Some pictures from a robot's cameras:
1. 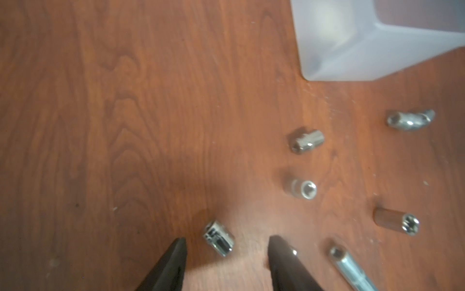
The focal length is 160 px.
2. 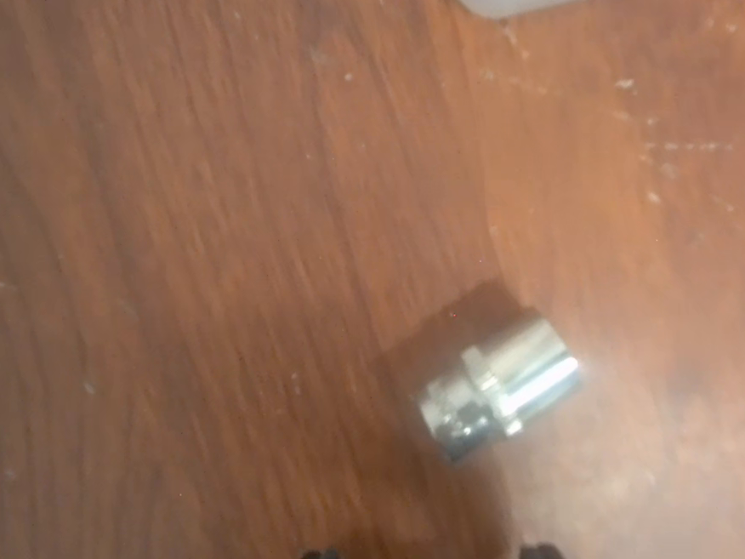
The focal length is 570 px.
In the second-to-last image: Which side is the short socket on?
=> Right.
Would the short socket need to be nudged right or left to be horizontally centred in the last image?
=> Left.
